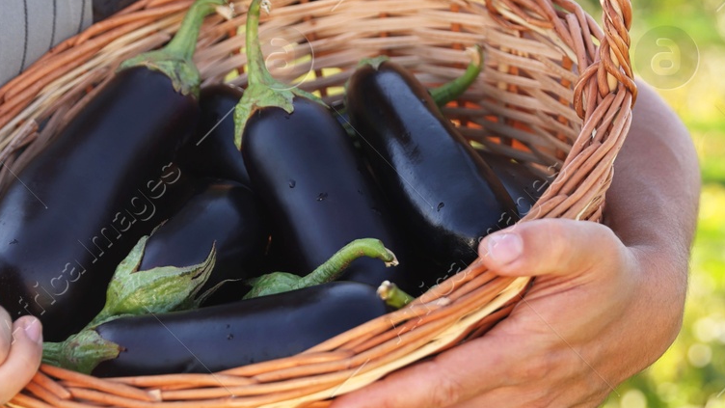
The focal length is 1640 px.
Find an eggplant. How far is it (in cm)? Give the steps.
Pixel: (93, 189)
Edge pixels: (11, 312), (224, 1)
Span in the image = √((224 - 11)² + (312 - 1)²) = 377 px
Physical span ≈ 19.6 cm
Distance = focal length · physical span / span in the image = 1640 · 19.6 / 377 = 85.3 cm
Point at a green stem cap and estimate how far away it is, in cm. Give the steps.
Pixel: (322, 271)
Edge pixels: (245, 295), (389, 249)
Span in the image = √((389 - 245)² + (295 - 249)²) = 151 px
Physical span ≈ 7.5 cm
Distance = focal length · physical span / span in the image = 1640 · 7.5 / 151 = 81.5 cm
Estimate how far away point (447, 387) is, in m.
0.715
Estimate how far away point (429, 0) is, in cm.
95.1
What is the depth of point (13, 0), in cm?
87.3
